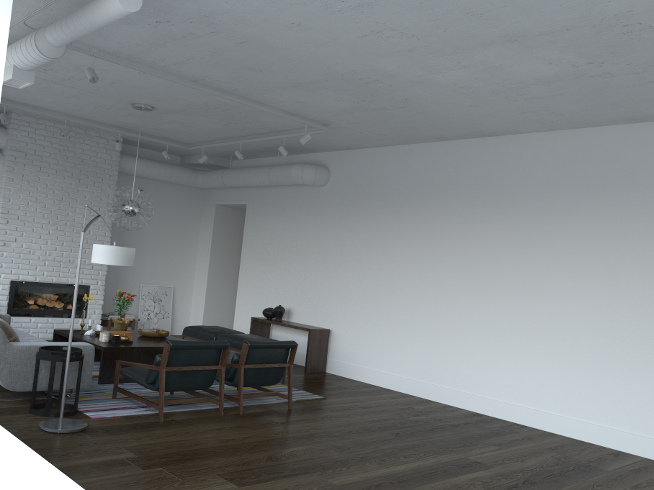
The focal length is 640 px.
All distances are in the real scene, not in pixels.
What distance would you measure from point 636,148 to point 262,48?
3817mm

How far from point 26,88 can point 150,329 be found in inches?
127

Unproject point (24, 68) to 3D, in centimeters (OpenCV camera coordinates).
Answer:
(-233, -136, 491)

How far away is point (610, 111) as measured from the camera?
6.09 metres

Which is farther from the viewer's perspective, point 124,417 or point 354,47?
point 124,417

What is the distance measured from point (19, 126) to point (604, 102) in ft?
25.0

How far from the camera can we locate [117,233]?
35.3 feet

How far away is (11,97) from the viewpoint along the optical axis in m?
8.15

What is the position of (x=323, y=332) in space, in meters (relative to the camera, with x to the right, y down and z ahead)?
(-0.06, 1.24, 9.01)

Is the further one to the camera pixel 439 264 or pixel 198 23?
pixel 439 264

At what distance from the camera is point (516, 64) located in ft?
16.7

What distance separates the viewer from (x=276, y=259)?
33.4ft

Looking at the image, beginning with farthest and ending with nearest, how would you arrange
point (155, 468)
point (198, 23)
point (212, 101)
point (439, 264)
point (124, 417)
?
point (439, 264)
point (212, 101)
point (124, 417)
point (198, 23)
point (155, 468)

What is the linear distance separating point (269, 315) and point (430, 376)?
2.93 m

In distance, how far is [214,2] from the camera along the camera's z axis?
4495mm

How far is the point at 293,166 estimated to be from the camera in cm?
949

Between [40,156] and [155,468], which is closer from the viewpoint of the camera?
[155,468]

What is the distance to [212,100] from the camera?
7232mm

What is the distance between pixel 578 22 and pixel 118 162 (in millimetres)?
7681

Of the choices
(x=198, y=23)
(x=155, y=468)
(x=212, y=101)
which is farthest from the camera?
(x=212, y=101)

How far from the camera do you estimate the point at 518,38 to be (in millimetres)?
4577

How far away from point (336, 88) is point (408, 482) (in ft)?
12.2

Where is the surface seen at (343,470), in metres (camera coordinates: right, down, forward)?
(0.12, 1.64, 4.64)
